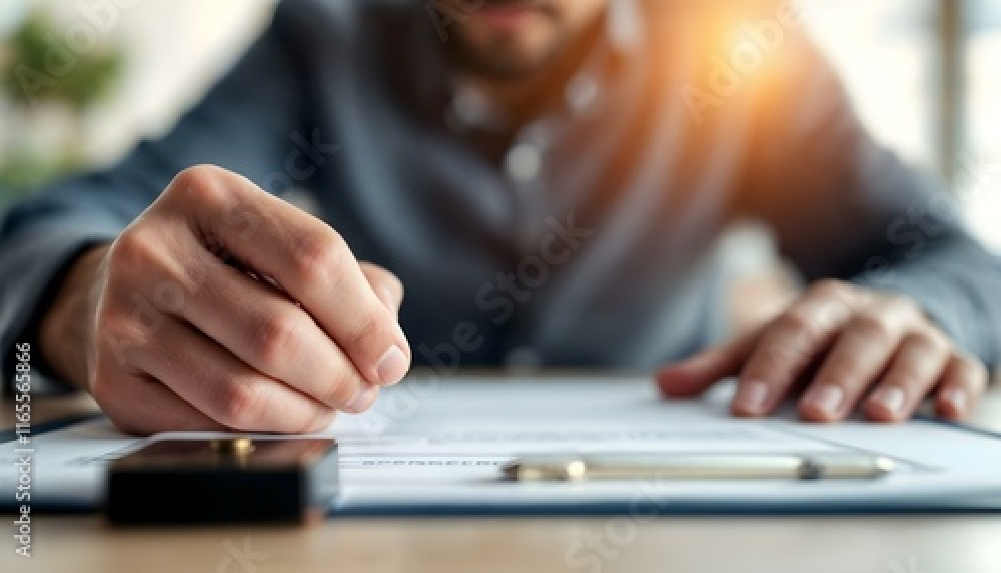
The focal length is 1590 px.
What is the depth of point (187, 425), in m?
0.647
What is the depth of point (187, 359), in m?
0.630
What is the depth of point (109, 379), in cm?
65.0
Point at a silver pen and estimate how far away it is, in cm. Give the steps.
Position in the image: (699, 465)
Edges: (503, 469), (891, 465)
Apparent span = sqrt((891 - 503)**2 + (469 - 465)**2) = 388 px
Physical span ~ 13.5 cm
Distance from the camera = focal length * physical span / apparent span = 1590 * 13.5 / 388 = 55.3 cm
